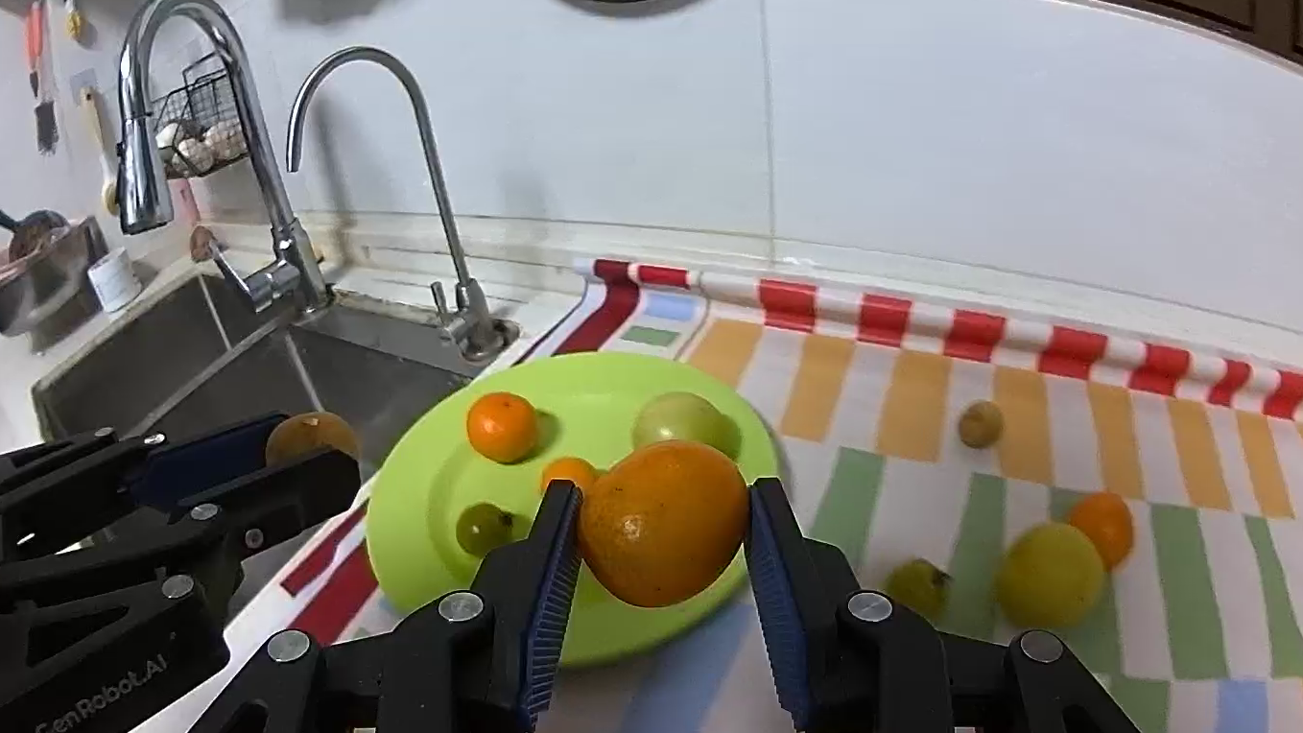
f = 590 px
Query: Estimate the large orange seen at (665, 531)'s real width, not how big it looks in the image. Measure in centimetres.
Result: 3.5 cm
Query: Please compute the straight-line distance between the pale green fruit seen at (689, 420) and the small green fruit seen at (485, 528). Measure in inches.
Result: 4.4 in
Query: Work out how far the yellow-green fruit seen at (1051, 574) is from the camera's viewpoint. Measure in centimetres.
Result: 18.9 cm
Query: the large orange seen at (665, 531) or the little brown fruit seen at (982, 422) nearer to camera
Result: The large orange
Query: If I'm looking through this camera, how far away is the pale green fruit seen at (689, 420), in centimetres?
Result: 28.7 cm
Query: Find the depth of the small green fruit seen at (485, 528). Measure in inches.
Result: 10.4 in
